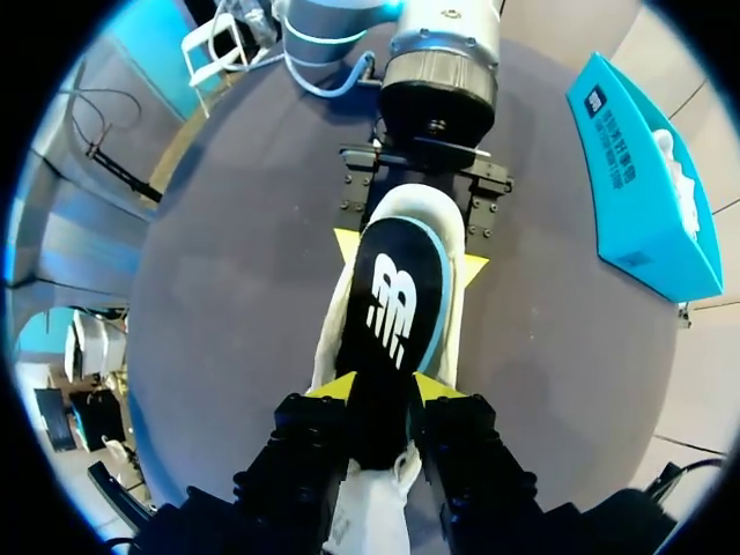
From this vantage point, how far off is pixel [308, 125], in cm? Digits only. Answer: 25.4
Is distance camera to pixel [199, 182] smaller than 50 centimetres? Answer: yep
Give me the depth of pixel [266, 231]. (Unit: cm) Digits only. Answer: 23.2
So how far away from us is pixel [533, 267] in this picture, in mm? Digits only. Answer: 221
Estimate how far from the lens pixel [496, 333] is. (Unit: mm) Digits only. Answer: 213
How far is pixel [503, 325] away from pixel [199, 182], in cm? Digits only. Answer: 42.2
